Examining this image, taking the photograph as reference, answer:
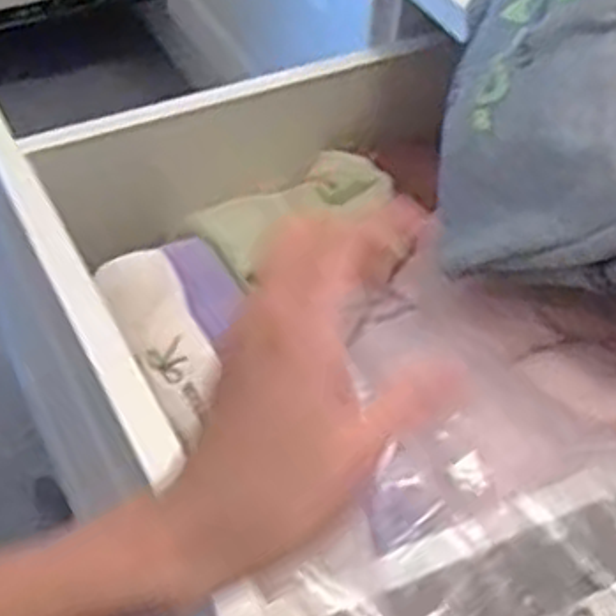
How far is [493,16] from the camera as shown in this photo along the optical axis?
73.4cm

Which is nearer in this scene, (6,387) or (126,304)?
(126,304)

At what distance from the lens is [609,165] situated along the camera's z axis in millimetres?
636

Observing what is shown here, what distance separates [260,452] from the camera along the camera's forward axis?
0.34 meters

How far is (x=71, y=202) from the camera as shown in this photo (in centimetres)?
87.2

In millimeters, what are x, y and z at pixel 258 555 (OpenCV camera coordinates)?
(-16, 75, 340)

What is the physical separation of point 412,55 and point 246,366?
0.66 m

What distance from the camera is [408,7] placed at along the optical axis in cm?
92.1

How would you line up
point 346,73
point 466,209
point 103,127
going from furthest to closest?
point 346,73 > point 103,127 > point 466,209

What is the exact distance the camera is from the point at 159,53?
4.876 ft

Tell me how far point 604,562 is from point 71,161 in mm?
482

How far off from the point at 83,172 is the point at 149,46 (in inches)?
26.18

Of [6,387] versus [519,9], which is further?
[6,387]

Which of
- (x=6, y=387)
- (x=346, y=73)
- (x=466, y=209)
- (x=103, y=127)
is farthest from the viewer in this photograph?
(x=6, y=387)

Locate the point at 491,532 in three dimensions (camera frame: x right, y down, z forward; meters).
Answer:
(0.095, 0.116, 0.586)

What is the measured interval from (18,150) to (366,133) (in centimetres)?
33.0

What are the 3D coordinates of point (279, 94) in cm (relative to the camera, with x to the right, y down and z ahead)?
(-2.3, -17.5, 88.3)

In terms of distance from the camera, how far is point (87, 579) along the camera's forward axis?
0.34m

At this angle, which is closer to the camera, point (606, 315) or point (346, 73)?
point (606, 315)

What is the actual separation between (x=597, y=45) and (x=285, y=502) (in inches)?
17.25

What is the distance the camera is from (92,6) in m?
1.34

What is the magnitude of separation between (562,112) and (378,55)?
0.29 m

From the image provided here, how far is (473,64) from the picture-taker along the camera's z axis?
726mm
